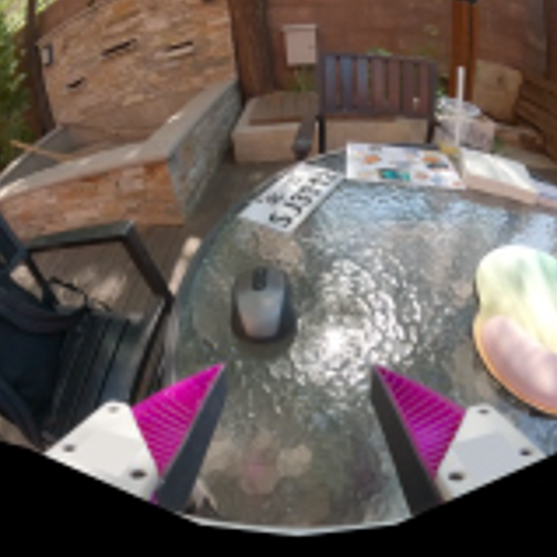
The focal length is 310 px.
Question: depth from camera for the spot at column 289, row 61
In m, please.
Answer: Somewhere near 2.505 metres.

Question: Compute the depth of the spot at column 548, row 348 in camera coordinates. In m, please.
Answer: It's roughly 0.222 metres from the lens.

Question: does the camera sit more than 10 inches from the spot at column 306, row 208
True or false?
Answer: true

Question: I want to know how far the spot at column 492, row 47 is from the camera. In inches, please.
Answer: The spot at column 492, row 47 sits about 79.4 inches away.

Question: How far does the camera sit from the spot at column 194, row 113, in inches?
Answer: Estimated at 71.9 inches.

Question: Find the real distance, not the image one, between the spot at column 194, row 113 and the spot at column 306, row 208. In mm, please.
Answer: That's roughly 1841 millimetres.

